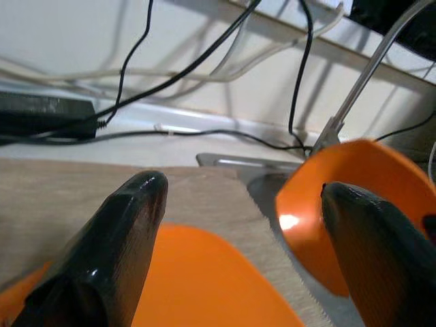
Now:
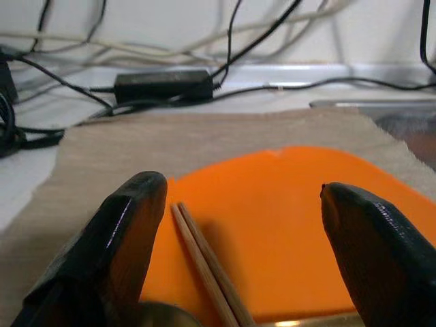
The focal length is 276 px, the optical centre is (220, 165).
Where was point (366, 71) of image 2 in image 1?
[248, 127]
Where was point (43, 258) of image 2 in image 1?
out of view
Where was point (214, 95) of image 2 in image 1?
[97, 135]
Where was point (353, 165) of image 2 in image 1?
[224, 247]
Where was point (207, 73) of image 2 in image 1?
[92, 108]
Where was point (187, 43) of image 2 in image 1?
[71, 72]
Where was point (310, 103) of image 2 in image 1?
[197, 156]
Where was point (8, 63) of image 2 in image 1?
out of view
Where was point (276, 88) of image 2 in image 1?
[167, 133]
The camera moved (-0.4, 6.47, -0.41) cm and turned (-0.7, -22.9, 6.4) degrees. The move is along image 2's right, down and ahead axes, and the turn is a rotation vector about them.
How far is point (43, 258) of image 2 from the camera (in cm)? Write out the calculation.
Match in image 1: out of view, so can't triangulate
Depth ≈ 16.2 cm
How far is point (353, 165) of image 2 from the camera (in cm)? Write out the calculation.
Match in image 1: (224, 247)
Lens distortion: small
With the camera's turn undone = (224, 247) rotated by (0.7, 22.9, -6.4) degrees = (351, 244)
Parallax in y = 244 − 165 = 79 px
Pixels from centre = 244 − 165 = 79 px
Depth = (focal length × move down − pixels from centre × move ahead) / parallax = (276 × 6.47 − 79 × (-0.41)) / 79 = (1785.72 − (-32.39)) / 79 = 1818.11 / 79 = 23.0 cm
